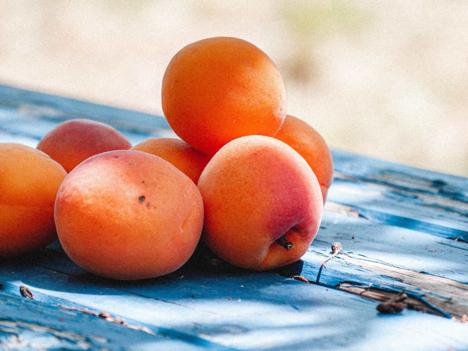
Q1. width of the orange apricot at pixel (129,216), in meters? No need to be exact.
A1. Approx. 0.04 m

